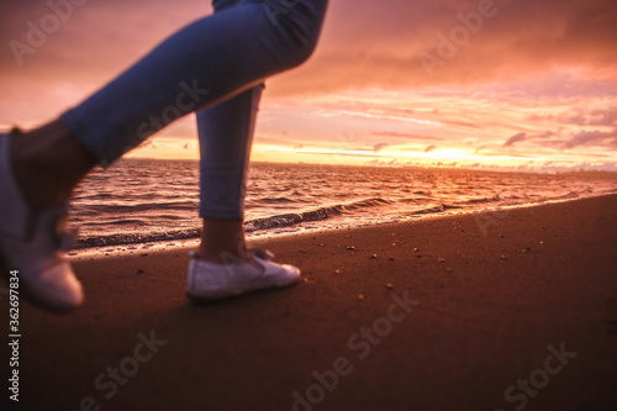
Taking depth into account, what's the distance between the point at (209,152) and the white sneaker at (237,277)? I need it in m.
approximately 0.277 m

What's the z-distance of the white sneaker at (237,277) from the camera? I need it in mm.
approximately 877 mm

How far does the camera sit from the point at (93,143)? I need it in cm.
approximately 56.6 cm

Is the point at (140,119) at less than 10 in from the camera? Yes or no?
no

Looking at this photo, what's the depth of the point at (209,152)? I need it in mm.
approximately 865 mm

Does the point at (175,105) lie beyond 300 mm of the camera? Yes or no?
yes

